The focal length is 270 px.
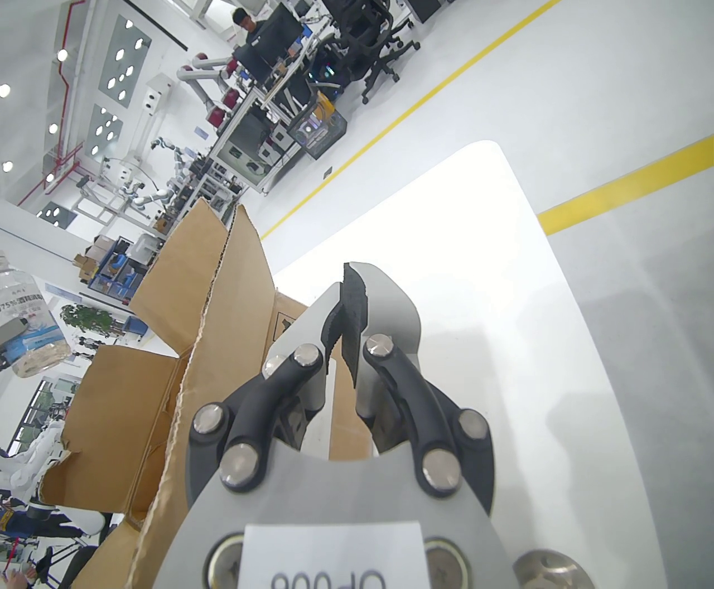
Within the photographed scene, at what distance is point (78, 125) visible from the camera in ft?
16.373

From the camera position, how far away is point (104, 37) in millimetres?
4107

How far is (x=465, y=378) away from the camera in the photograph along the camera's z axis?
26.5 centimetres

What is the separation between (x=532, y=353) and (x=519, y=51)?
6.591 ft

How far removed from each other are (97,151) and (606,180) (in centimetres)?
794.9

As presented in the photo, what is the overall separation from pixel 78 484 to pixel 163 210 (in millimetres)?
6150

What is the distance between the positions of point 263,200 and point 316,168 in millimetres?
1323

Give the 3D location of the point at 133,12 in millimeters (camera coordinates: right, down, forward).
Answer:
(-3445, -4661, 3947)

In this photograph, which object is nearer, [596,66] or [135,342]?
[596,66]

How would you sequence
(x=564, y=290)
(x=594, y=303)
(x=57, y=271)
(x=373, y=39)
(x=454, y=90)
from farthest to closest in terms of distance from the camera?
(x=57, y=271) → (x=373, y=39) → (x=454, y=90) → (x=594, y=303) → (x=564, y=290)

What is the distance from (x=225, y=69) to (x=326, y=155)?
180.3 centimetres

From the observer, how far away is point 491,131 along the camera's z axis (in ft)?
4.165

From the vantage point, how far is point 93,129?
510.2cm

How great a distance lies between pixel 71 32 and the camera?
3.734 meters

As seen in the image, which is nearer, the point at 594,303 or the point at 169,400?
the point at 169,400

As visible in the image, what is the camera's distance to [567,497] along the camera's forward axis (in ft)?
0.568

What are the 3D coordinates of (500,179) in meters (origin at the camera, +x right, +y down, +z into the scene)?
(0.208, -0.144, 0.334)

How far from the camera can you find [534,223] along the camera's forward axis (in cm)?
27.8

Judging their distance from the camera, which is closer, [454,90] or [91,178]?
[454,90]

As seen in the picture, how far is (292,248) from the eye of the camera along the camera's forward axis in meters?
2.366

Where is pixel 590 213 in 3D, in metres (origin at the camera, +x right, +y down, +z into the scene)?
(0.804, -0.248, 0.792)

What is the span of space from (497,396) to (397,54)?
3287mm

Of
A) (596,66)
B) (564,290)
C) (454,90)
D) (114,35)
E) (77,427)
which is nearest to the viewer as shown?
(564,290)
